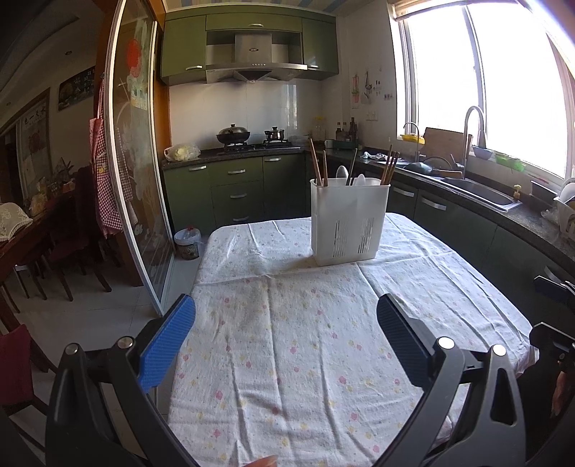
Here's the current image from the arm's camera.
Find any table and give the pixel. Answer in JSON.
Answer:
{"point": [306, 345]}
